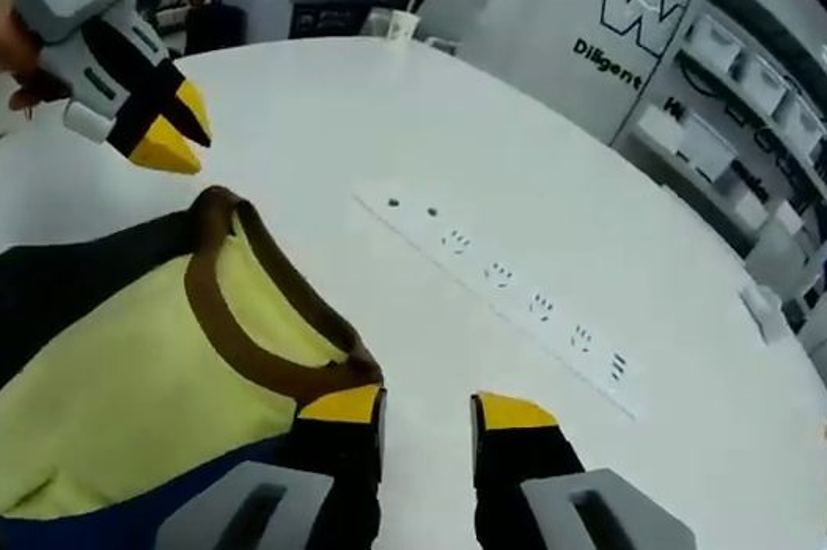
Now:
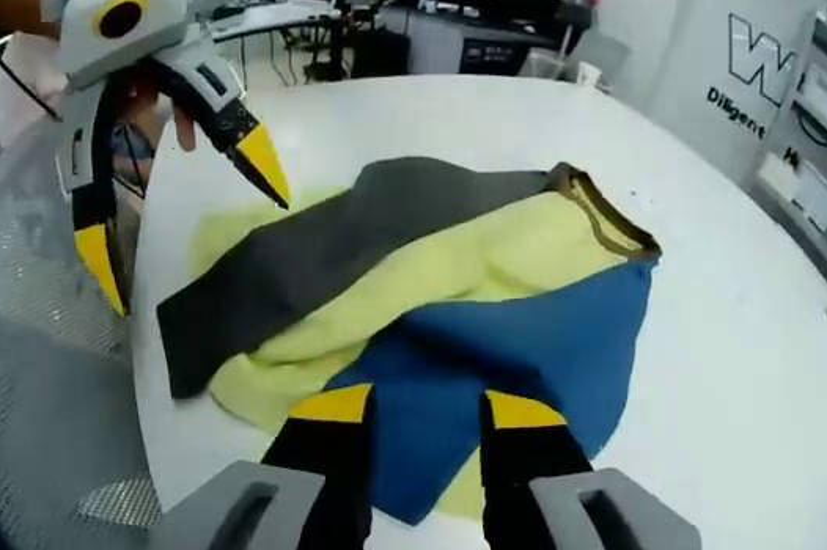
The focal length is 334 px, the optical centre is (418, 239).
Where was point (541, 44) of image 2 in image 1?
[384, 4]
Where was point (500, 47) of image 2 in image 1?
[337, 11]
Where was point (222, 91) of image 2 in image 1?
moved
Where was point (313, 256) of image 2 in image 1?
out of view
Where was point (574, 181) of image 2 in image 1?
[233, 221]
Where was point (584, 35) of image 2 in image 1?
out of view
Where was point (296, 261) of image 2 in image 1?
out of view
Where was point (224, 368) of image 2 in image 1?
out of view
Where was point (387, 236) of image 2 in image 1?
out of view
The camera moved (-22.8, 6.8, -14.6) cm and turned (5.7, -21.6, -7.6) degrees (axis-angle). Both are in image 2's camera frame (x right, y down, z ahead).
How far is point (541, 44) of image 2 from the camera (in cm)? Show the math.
Same point in image 1: (384, 4)
Lens distortion: too large to triangulate
Depth ≈ 209.2 cm
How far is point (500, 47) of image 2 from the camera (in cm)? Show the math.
Same point in image 1: (337, 11)
Lens distortion: too large to triangulate
Depth ≈ 202.3 cm
